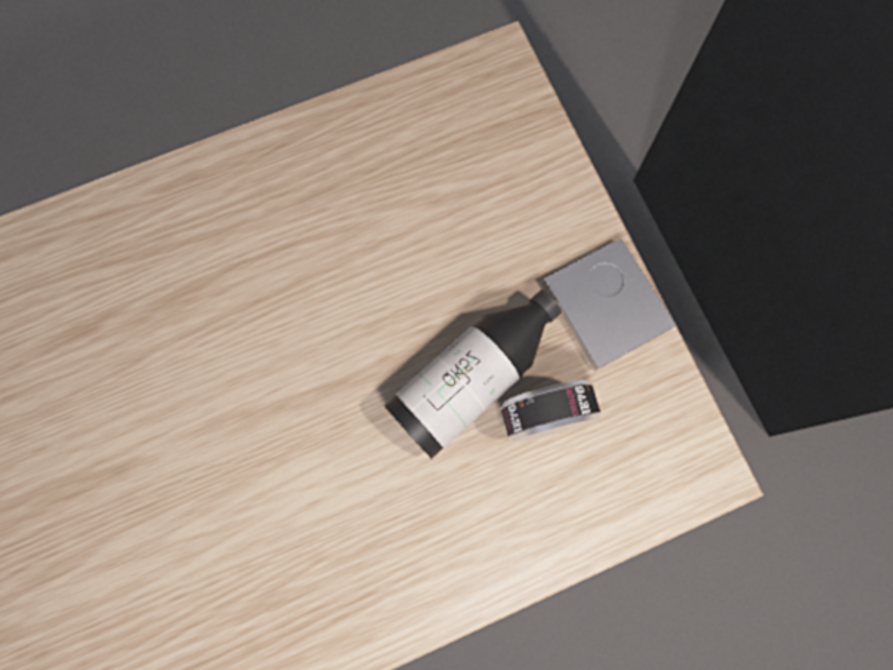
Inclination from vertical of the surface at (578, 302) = 90°
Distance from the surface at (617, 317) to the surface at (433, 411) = 203 mm
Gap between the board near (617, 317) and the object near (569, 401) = 28 mm
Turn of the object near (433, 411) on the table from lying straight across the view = 42°
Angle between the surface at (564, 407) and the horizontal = 8°
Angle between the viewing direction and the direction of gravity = 13°
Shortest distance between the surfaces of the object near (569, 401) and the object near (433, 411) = 8 mm
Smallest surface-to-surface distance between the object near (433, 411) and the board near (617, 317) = 10 mm
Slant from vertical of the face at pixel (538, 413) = 68°
